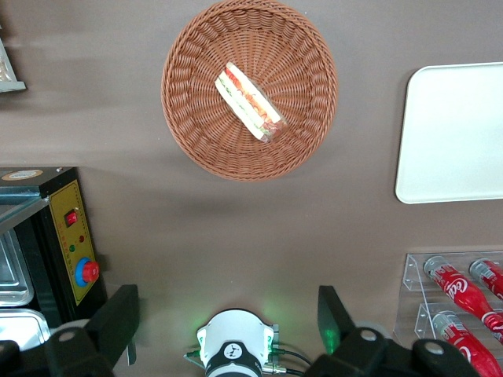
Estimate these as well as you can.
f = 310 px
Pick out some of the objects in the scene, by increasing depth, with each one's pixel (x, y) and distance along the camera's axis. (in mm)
wrapped sandwich: [246, 100], 470 mm
brown wicker basket: [273, 44], 515 mm
red soda bottle: [464, 294], 579 mm
white tray: [452, 147], 596 mm
red soda bottle: [446, 324], 620 mm
clear plastic bin: [420, 298], 729 mm

